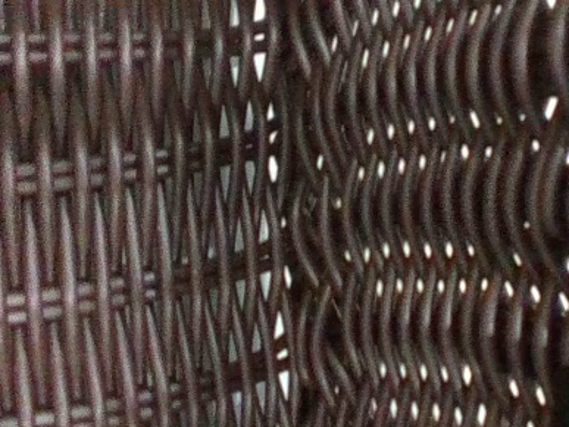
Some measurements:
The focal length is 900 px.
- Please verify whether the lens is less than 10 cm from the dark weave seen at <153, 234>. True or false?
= false
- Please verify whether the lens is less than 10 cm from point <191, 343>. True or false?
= false
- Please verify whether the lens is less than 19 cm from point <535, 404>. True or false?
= true
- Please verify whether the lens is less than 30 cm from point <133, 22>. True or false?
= true
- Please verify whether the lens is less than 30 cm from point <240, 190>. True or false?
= true
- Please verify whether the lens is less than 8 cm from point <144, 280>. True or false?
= false
